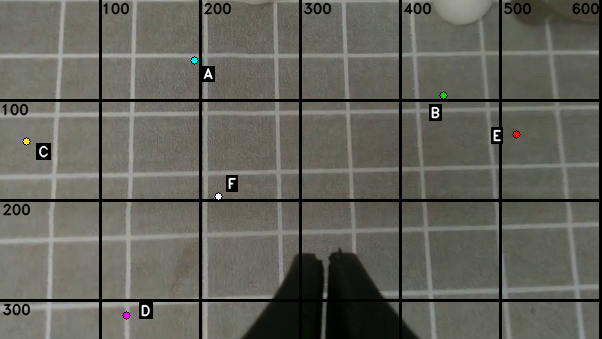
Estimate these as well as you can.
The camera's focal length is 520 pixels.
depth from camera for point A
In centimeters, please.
34.7 centimeters.
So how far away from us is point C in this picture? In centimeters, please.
33.9 centimeters.
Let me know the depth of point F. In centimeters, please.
33.5 centimeters.
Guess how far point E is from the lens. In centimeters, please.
34.6 centimeters.
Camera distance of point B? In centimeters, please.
34.8 centimeters.
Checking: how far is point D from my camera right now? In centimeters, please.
32.5 centimeters.
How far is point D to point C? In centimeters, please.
12.9 centimeters.
